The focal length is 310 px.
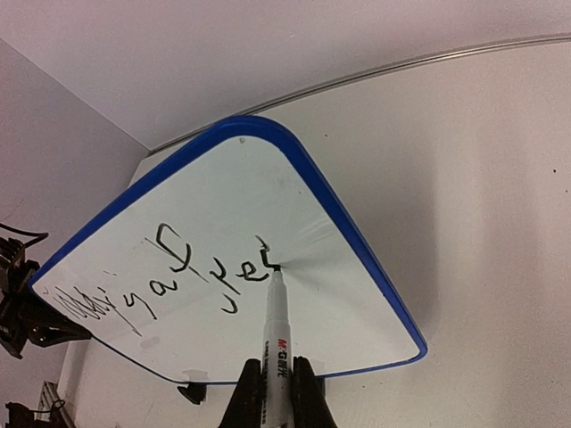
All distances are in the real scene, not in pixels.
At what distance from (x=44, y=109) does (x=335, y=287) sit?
0.885 m

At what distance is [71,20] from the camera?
17.98 inches

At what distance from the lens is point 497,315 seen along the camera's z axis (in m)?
0.189

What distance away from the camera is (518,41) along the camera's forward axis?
280mm

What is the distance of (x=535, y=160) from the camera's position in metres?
0.215

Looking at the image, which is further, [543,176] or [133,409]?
[133,409]

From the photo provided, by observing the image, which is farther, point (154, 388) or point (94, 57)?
point (94, 57)

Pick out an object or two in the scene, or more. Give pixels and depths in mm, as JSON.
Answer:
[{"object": "marker pen", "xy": [277, 332], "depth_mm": 103}]

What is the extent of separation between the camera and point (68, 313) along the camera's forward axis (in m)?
0.243

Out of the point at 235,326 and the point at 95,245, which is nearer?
the point at 95,245

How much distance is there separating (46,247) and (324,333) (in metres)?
0.780

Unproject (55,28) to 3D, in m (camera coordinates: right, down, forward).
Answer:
(-0.502, -0.425, 0.476)

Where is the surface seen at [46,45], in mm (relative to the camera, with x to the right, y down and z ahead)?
(-570, -422, 526)

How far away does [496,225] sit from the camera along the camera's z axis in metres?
0.220

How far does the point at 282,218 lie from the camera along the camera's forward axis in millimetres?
117

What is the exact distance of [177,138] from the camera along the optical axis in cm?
76.8

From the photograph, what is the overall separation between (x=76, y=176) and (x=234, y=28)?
0.588 metres

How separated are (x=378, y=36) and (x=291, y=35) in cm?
13.8
